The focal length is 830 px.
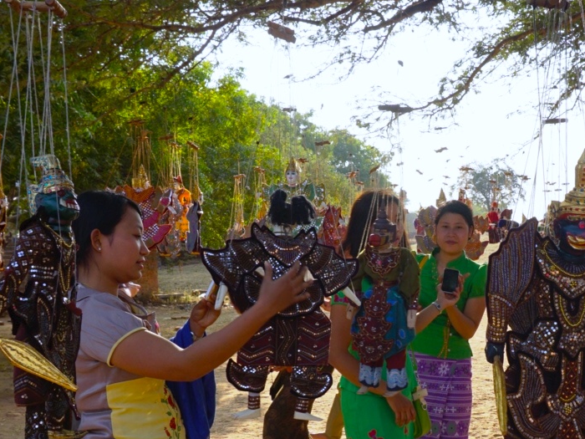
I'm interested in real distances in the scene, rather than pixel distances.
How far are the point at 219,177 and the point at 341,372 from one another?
1266cm

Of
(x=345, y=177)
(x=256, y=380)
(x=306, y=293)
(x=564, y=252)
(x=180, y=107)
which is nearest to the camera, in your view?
(x=306, y=293)

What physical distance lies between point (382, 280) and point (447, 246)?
0.73 metres

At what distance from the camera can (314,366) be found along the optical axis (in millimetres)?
4229

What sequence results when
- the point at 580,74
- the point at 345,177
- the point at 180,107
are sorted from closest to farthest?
1. the point at 580,74
2. the point at 345,177
3. the point at 180,107

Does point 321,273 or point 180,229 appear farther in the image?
point 180,229

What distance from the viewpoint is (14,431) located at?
870cm

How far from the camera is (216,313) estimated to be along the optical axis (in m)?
3.32

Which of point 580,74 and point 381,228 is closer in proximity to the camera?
point 381,228

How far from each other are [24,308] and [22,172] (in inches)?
33.8

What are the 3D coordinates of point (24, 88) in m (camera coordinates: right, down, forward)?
(-2.60, -1.27, 8.96)

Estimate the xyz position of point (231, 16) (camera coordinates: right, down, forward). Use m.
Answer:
(-0.40, -1.41, 6.11)

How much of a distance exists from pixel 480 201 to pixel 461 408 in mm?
4018

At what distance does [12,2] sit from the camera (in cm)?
429

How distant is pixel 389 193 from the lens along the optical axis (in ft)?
13.7

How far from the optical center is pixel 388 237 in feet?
12.3

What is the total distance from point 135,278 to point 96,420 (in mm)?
461

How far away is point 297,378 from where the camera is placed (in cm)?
430

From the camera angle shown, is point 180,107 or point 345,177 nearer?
point 345,177

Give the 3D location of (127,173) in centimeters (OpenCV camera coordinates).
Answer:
(-293, -80, 1600)

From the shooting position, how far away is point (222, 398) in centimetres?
992

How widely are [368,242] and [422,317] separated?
57cm

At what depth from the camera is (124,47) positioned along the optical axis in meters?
6.86
